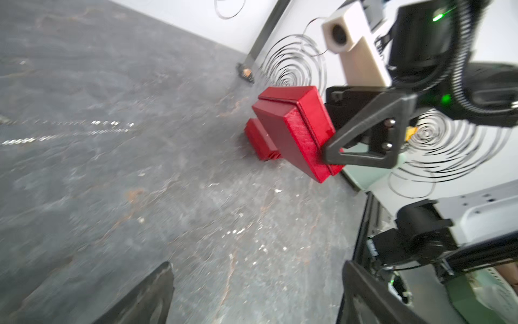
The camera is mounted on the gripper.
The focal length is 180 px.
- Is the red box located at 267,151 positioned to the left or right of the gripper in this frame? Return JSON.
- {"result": "right"}
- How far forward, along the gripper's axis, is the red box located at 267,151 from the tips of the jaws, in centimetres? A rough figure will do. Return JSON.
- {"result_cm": 27}
